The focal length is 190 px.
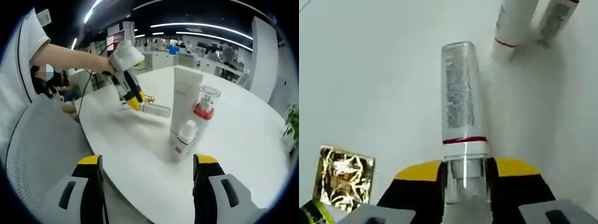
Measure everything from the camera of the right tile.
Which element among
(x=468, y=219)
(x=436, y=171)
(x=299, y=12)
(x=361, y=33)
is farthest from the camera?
(x=299, y=12)

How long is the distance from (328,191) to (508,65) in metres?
0.242

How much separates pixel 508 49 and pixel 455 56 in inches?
2.81

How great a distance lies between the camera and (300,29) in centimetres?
23.6

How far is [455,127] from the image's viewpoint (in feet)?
0.405

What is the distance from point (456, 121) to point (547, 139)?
0.370ft

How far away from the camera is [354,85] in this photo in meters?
0.202

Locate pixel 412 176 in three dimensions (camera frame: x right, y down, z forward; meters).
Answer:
(-0.019, 0.035, 0.096)

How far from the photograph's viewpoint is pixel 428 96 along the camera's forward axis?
0.197m

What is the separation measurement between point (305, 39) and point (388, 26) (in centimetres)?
14.6

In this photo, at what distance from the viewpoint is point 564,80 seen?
0.200 m

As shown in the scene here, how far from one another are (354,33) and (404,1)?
0.089 metres

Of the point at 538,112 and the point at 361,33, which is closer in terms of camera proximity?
the point at 538,112

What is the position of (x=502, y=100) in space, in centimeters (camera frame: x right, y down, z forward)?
(5.6, -1.1, 19.5)

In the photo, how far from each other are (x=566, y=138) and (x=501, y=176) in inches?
5.33

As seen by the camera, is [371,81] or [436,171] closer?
[436,171]

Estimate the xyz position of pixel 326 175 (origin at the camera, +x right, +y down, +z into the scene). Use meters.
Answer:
(-0.126, 0.074, 0.168)

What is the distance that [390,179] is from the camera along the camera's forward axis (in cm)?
17.1

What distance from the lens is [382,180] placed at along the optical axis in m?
0.170

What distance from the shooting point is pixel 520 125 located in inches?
7.31

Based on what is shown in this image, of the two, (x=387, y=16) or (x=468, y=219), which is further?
(x=387, y=16)

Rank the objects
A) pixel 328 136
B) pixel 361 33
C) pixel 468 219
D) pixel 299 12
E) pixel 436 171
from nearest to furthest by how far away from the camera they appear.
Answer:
pixel 436 171, pixel 468 219, pixel 328 136, pixel 361 33, pixel 299 12

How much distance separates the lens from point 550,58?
0.690 ft
